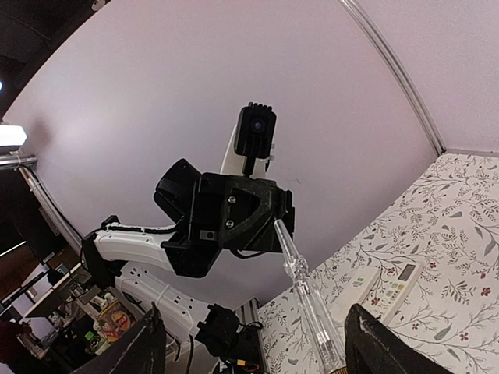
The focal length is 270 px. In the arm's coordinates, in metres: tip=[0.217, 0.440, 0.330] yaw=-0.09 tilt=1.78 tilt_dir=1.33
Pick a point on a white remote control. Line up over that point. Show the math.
White remote control: pixel (383, 309)
Going straight down, the gripper lands: below the image
Error right in the image ~ 0.050 m
Error up in the image ~ 0.254 m
Image right, in the arm's axes = (cos(yaw), sin(yaw)) = (cos(-0.09), sin(-0.09)) = (0.996, -0.090)
Image up, in the arm's axes = (-sin(yaw), cos(yaw)) = (0.090, 0.996)
Move = error right * image right + error up * image up = 0.050 * (0.996, -0.090) + 0.254 * (0.090, 0.996) = (0.073, 0.248) m
Target = tip + move = (0.217, 0.440) + (0.073, 0.248) = (0.290, 0.688) m
Distance to move = sqrt(0.073**2 + 0.248**2) = 0.259 m
Lined up before the move (within 0.02 m)? 0.259 >= 0.02, so no
